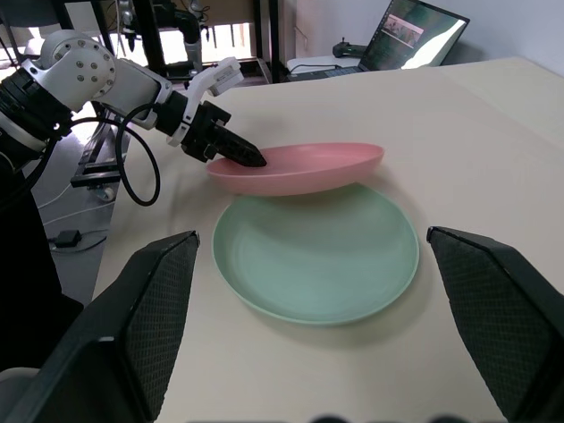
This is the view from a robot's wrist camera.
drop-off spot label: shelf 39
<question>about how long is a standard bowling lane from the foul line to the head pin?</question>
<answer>it's about 18.3 metres, or 60 feet.</answer>
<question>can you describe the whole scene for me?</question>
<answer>two plates, one pink and one green, are on a light-coloured table, and a white and black robot arm on the left is gripping the pink one. an open laptop sits at the back near a pale wall. the dark fingers of another gripper frame the view on both sides.</answer>
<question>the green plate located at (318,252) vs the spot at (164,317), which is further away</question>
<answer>the green plate located at (318,252)</answer>
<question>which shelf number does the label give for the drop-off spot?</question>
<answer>the label says shelf 39.</answer>
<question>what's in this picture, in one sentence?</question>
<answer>a robot arm is holding a pink plate tilted over a green plate on a pale table, seen from between two dark gripper fingers.</answer>
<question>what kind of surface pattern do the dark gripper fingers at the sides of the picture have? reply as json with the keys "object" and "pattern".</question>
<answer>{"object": "gripper fingers", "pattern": "fine textured grid"}</answer>
